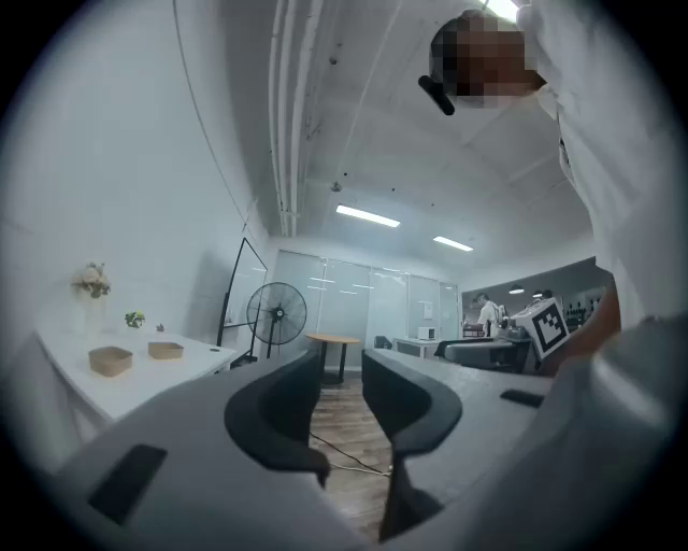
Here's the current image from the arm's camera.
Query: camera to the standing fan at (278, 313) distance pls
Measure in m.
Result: ~1.98 meters.
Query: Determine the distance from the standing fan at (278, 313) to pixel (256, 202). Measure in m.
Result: ~1.80 meters.
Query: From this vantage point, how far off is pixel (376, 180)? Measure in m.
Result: ~3.16 meters.
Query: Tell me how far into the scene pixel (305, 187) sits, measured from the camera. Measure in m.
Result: ~3.31 meters.
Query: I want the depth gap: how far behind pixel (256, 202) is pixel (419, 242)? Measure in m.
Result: ~2.43 meters.
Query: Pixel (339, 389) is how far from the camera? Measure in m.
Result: ~2.19 meters.
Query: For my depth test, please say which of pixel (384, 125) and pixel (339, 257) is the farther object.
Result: Pixel (339, 257).
